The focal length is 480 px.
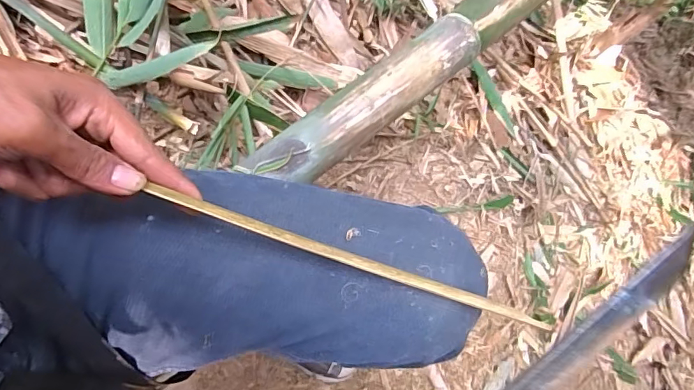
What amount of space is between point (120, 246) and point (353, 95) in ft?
1.142

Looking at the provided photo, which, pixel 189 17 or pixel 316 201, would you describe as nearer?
pixel 316 201

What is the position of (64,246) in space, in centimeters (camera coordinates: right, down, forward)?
(-20.0, 3.7, 34.2)

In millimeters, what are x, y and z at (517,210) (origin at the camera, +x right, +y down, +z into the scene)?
(470, 43, 1331)

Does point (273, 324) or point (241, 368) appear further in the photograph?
point (241, 368)

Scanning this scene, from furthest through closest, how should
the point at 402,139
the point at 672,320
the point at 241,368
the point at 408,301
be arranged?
the point at 672,320
the point at 402,139
the point at 241,368
the point at 408,301

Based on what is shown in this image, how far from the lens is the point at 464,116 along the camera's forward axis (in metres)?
1.298

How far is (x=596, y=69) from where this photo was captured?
187.6cm

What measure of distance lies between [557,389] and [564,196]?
64.1 cm

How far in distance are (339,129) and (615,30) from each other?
162.8cm

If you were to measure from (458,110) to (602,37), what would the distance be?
0.920 metres

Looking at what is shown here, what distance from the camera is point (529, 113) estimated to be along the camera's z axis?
1.471 metres

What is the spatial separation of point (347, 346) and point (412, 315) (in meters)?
0.053

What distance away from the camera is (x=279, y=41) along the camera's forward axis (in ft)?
2.691

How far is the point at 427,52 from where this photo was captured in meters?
0.633

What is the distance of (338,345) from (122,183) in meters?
0.178

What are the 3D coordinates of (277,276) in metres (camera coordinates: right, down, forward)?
(-0.047, 0.055, 0.328)

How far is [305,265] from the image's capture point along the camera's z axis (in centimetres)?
32.6

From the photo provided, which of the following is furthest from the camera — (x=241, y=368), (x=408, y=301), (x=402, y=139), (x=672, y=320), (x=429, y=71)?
(x=672, y=320)

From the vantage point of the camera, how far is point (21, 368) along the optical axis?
316 millimetres

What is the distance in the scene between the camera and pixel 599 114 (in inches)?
75.53

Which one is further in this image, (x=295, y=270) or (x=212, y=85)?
(x=212, y=85)

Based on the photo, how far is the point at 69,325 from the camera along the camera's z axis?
335mm
